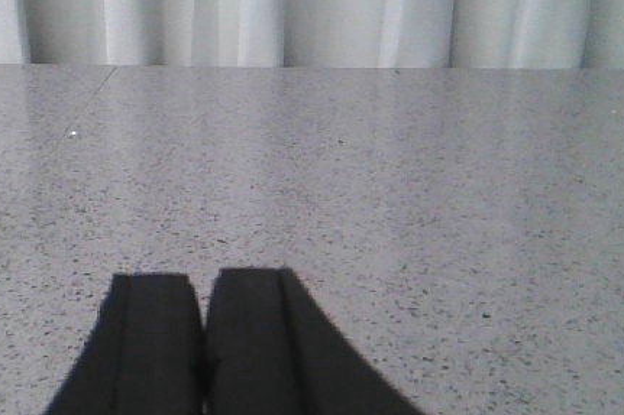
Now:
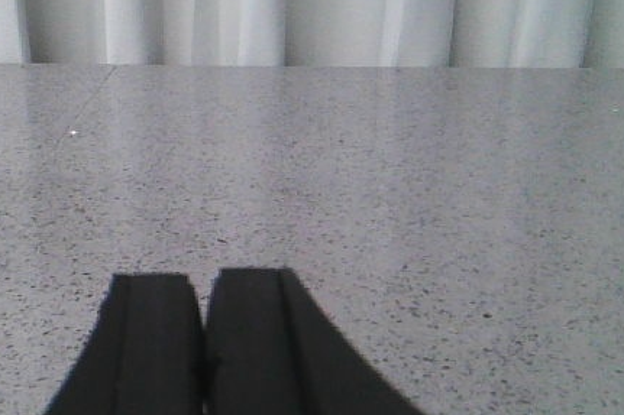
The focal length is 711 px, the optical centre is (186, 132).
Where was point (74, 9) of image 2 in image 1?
[74, 10]
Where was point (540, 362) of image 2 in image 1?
[539, 362]
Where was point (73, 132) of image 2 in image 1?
[73, 133]
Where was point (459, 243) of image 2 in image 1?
[458, 244]
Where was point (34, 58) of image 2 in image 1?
[33, 59]
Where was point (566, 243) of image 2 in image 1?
[565, 244]
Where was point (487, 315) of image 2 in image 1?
[486, 316]
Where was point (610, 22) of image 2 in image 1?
[608, 23]
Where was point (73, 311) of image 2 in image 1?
[73, 311]
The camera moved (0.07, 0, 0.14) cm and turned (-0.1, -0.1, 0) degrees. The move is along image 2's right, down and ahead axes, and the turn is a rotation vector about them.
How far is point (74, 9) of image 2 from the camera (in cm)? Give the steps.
Same point in image 1: (74, 10)
Lens distortion: small
Corrected for the turn = (74, 10) rotated by (0.1, 0.1, 0) degrees = (75, 9)
Parallax in x = 75 − 74 = 1 px, too small to triangulate
Estimated depth ≈ 74.5 cm
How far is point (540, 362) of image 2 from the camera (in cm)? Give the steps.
Same point in image 1: (539, 362)
Lens distortion: small
Corrected for the turn = (539, 362) rotated by (0.1, 0.1, 0) degrees = (540, 361)
Parallax in y = 361 − 362 = -1 px, too small to triangulate
Estimated depth ≈ 27.8 cm
